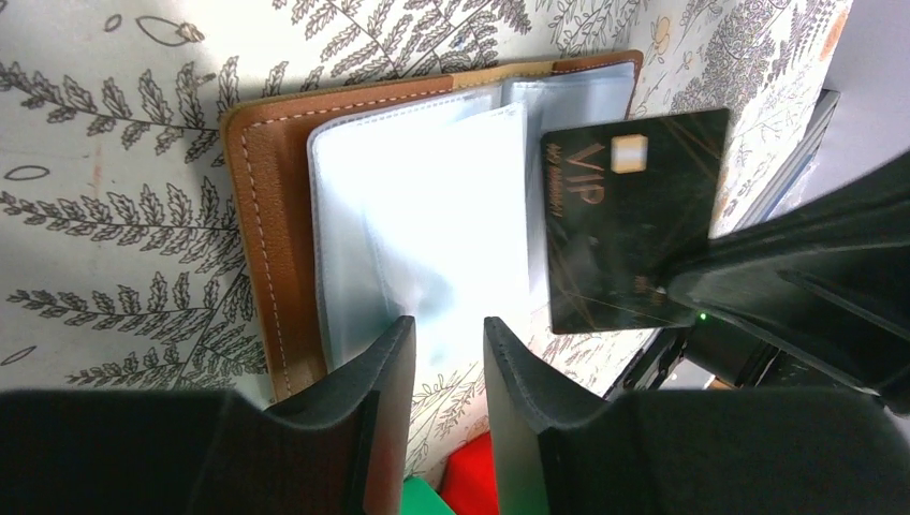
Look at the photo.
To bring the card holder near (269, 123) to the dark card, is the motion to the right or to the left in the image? right
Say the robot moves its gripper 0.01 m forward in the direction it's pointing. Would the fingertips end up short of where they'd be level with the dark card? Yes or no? yes
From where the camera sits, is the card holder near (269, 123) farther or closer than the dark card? closer
